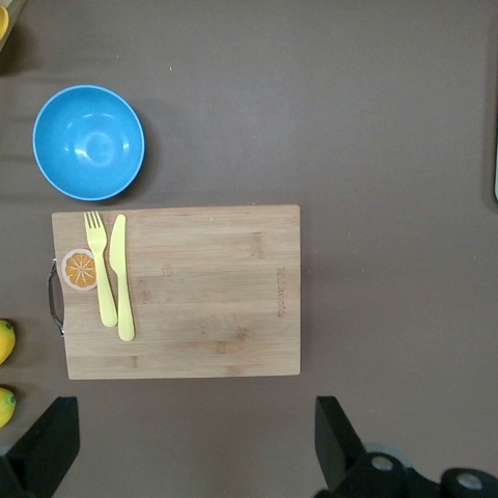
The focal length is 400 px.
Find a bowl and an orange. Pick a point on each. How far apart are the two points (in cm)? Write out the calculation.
Bowl: at (87, 130), depth ~ 50.8 cm
Orange: at (78, 265), depth ~ 53.8 cm
Gap across the image ~ 17.3 cm
Depth gap = 53.8 - 50.8 = 3.0 cm
Straight-line distance = sqrt(gap across the image**2 + depth gap**2) = sqrt(17.3**2 + 3.0**2) = 17.6 cm
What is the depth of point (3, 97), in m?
0.521
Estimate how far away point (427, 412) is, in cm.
58.2
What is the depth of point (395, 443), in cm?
59.0
